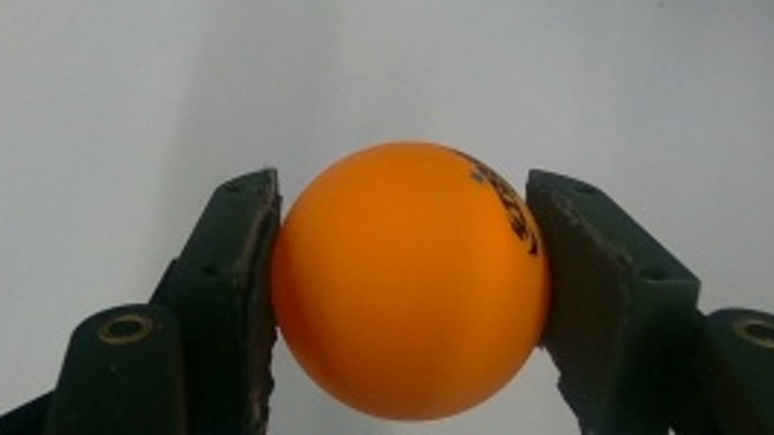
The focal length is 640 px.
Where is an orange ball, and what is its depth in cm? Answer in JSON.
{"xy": [410, 270], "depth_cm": 7.0}
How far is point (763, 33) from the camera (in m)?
0.249
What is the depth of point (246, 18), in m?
0.304
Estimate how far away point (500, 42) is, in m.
0.273
